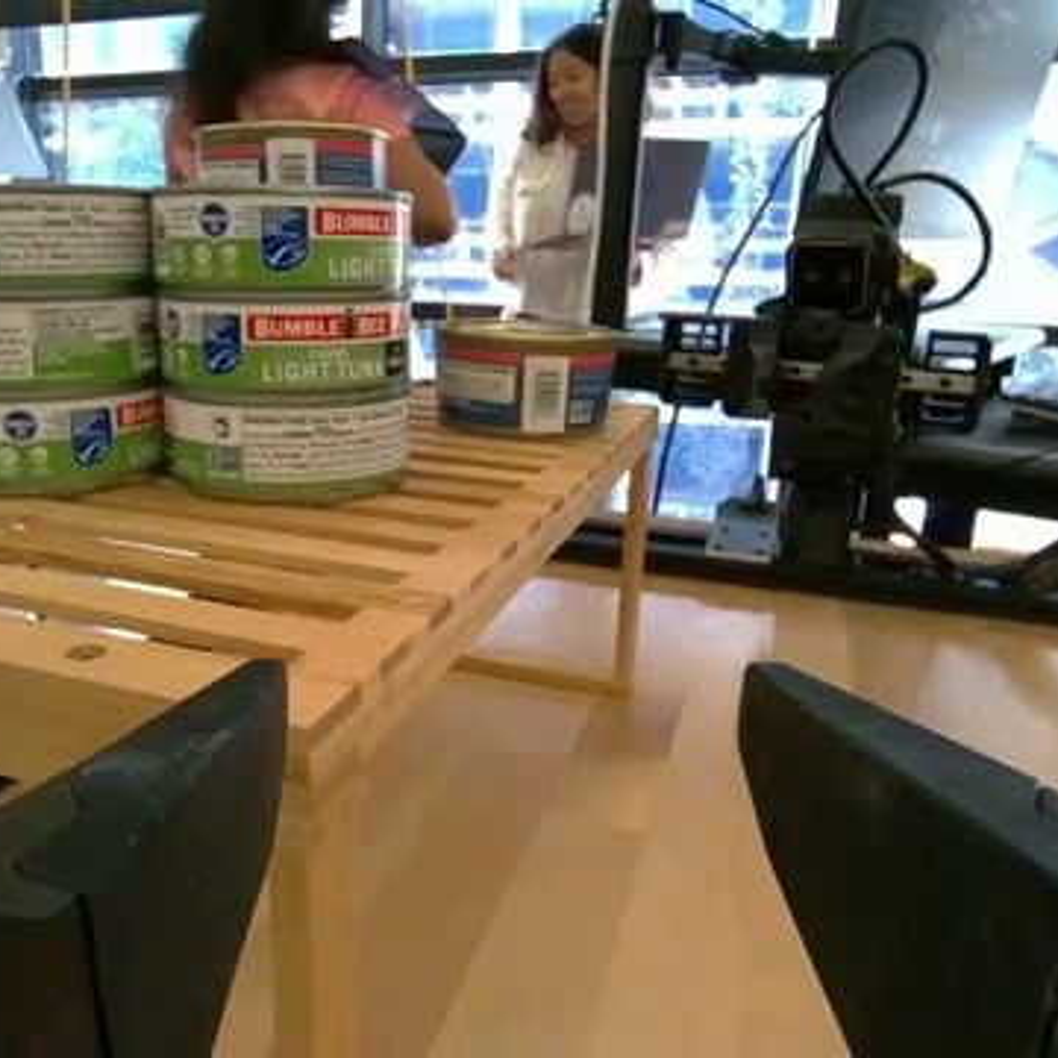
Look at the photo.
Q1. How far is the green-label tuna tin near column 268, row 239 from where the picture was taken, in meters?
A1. 0.279 m.

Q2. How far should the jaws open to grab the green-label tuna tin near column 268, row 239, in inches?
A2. 1.2 in.

